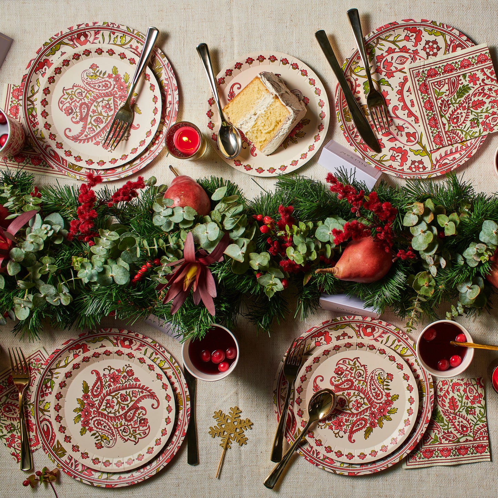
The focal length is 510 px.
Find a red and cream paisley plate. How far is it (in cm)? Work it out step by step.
Position in the image: (400, 98)
Edges: (398, 22), (407, 177)
Span in pixels = √((407 − 398)² + (177 − 22)²) = 155 px
Actual span ≈ 24.8 cm
Depth = focal length × actual span ÷ span in pixels = 510 × 24.8 ÷ 155 = 81.6 cm
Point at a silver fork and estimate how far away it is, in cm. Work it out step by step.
Position in the image: (372, 93)
Edges: (351, 8), (383, 132)
Span in pixels = √((383 − 351)² + (132 − 8)²) = 128 px
Actual span ≈ 20.1 cm
Depth = focal length × actual span ÷ span in pixels = 510 × 20.1 ÷ 128 = 80.1 cm
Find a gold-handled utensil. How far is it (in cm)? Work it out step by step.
Position in the image: (290, 379)
Edges: (274, 460), (299, 338)
Span in pixels = √((299 − 274)² + (460 − 338)²) = 125 px
Actual span ≈ 19.8 cm
Depth = focal length × actual span ÷ span in pixels = 510 × 19.8 ÷ 125 = 80.8 cm
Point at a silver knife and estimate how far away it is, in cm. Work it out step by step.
Position in the image: (348, 94)
Edges: (318, 31), (377, 153)
Span in pixels = √((377 − 318)² + (153 − 31)²) = 136 px
Actual span ≈ 21.3 cm
Depth = focal length × actual span ÷ span in pixels = 510 × 21.3 ÷ 136 = 79.9 cm
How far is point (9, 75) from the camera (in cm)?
83.2
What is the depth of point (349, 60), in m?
0.811
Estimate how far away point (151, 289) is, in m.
0.722
